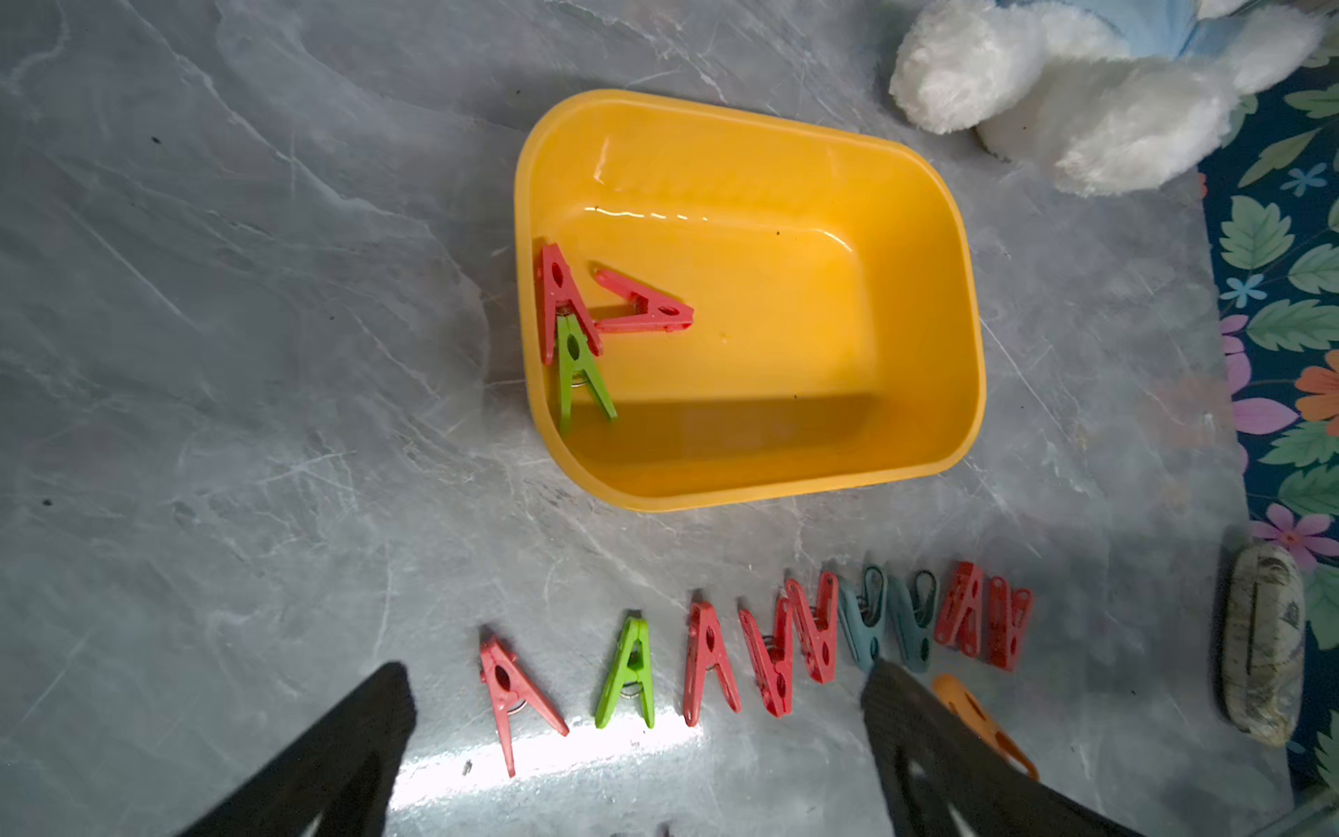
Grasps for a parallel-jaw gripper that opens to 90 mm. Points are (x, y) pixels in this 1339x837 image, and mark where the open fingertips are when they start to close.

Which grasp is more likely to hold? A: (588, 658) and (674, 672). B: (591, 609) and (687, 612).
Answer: A

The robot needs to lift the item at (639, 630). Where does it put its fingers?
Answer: [[584, 669], [671, 671]]

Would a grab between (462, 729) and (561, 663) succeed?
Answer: Yes

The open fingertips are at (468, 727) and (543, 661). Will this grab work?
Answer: Yes

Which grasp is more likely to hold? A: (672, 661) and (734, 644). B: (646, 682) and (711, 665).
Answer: A

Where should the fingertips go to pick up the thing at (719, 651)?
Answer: [[674, 671], [736, 654]]

